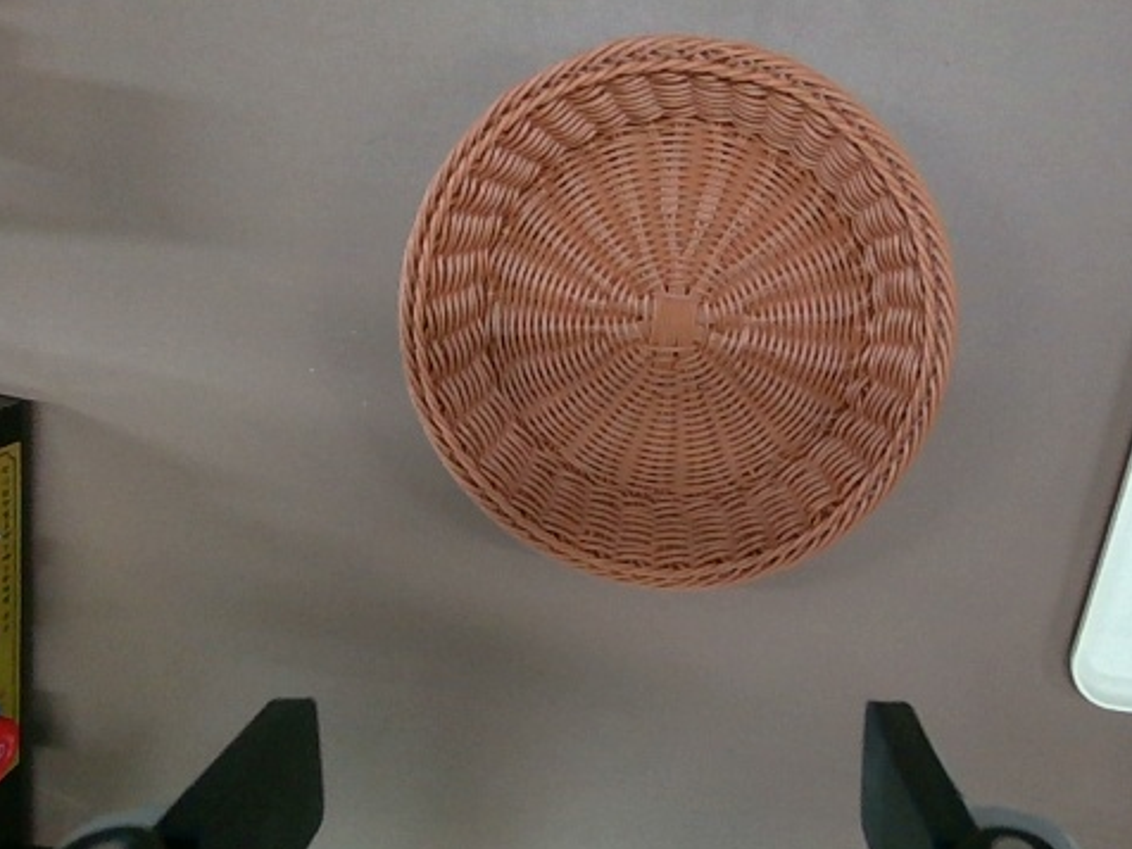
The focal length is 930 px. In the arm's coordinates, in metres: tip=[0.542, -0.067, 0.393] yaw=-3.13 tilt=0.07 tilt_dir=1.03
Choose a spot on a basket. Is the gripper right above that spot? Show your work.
Basket: pixel (678, 312)
Going straight down, the gripper lands at: (668, 359)
Offset right in the picture ≈ 0.006 m
Offset up in the picture ≈ 0.028 m
Picture right, in the arm's axes = (cos(yaw), sin(yaw)) = (cos(-3.13), sin(-3.13)) = (-1.000, -0.012)
Picture up, in the arm's axes = (-sin(yaw), cos(yaw)) = (0.012, -1.000)
Move = offset right × picture right + offset up × picture up = 0.006 × (-1.000, -0.012) + 0.028 × (0.012, -1.000) = (-0.006, -0.028) m
New position = tip + move = (0.542, -0.067) + (-0.006, -0.028) = (0.536, -0.095) m
Distance to move = √((-0.006)² + (-0.028)²) = 0.029 m
Lined up (within 0.02 m)? 0.029 ≥ 0.02, so no
